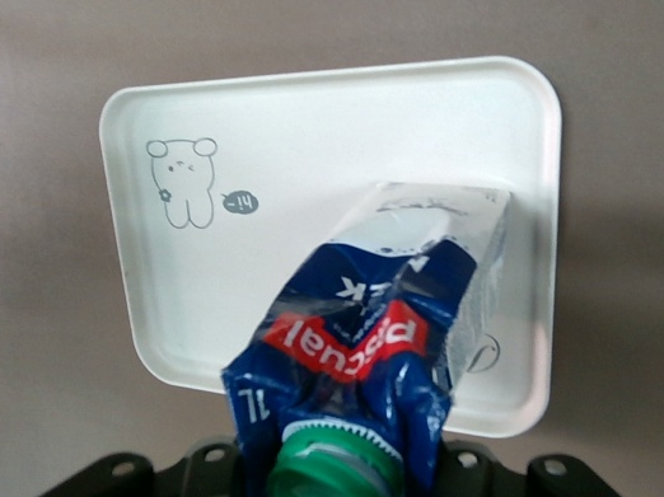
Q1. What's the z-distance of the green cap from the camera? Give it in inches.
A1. 3.7 inches

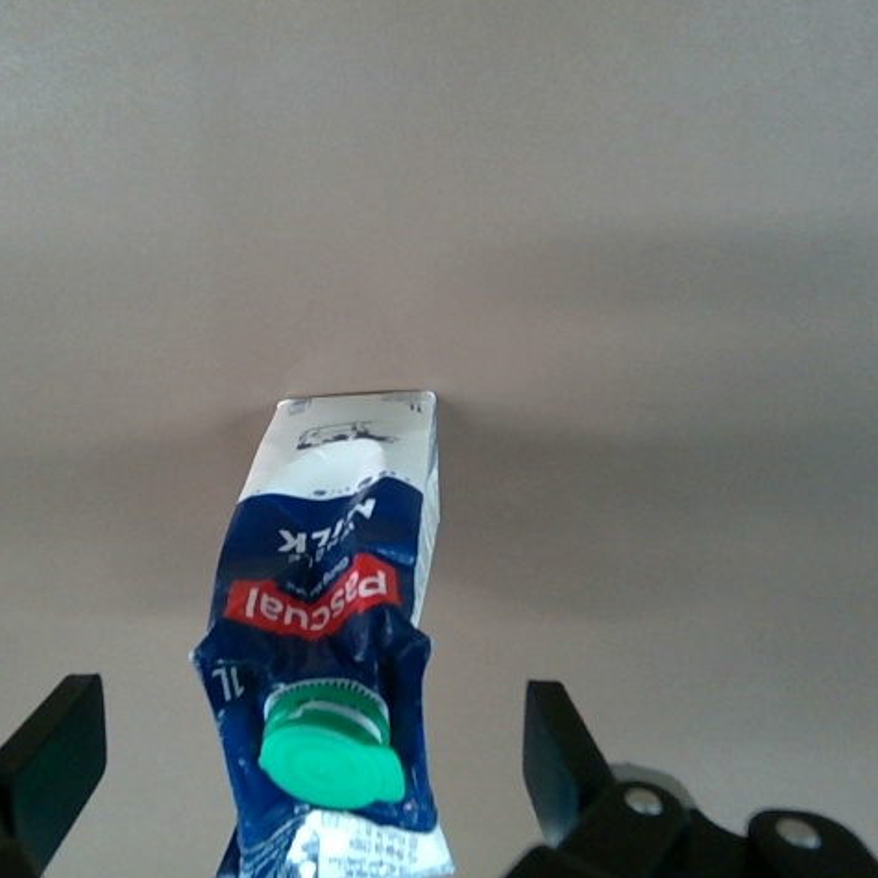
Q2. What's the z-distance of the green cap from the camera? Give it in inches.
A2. 6.4 inches

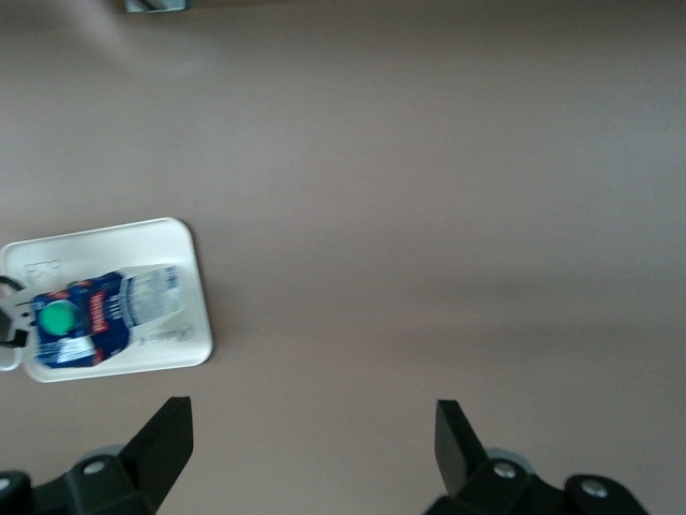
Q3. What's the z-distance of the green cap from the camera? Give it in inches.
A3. 16.4 inches

